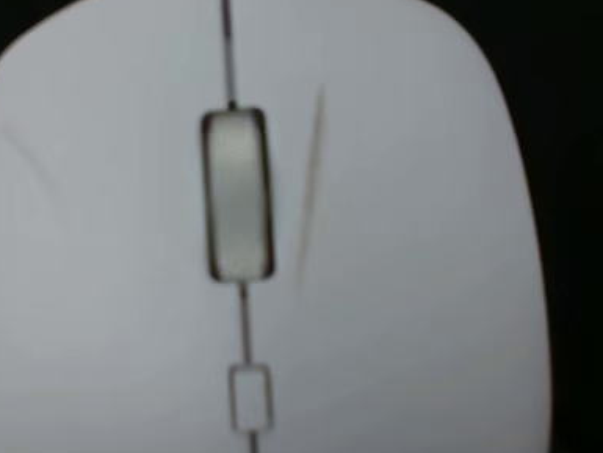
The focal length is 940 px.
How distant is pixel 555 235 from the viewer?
0.22 m

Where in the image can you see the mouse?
(246, 287)

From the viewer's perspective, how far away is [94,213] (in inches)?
4.12

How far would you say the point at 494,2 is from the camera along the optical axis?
0.714 feet

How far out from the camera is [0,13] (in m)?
0.20

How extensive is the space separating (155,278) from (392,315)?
27 mm

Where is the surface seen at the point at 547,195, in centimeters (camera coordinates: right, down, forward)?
(5.6, -0.7, 22.2)

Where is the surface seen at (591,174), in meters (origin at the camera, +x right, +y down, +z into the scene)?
(0.066, -0.012, 0.223)

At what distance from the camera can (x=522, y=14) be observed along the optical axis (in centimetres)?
21.9

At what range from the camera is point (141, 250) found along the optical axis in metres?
0.10

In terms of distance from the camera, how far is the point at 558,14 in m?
0.22

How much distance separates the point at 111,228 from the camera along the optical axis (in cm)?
10.4
